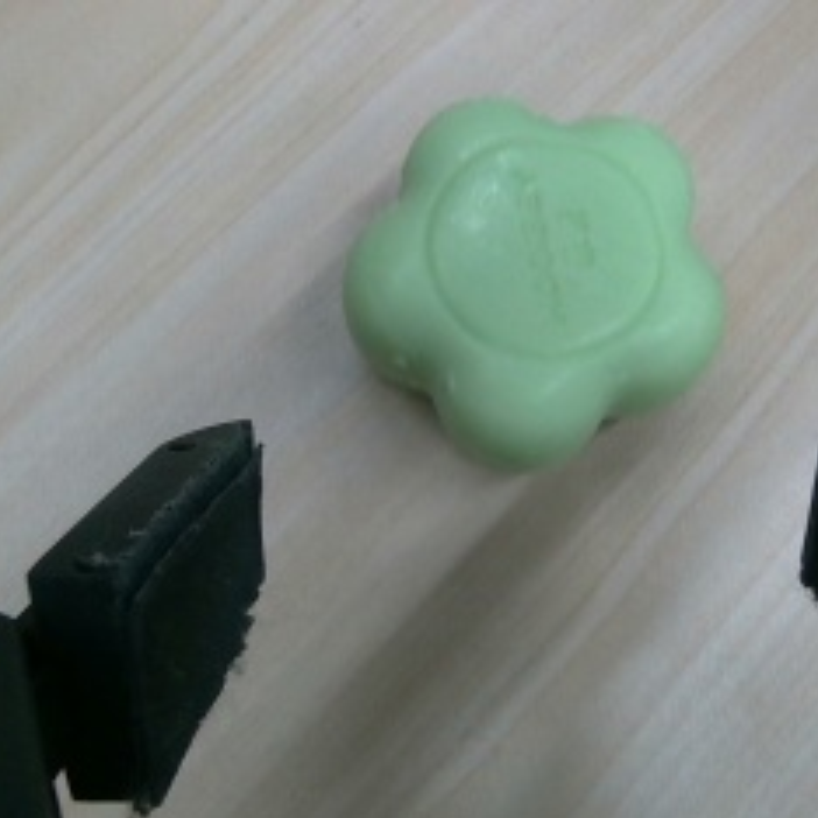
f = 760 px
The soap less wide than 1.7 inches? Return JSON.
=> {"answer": false}
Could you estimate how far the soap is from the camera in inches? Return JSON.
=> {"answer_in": 5}
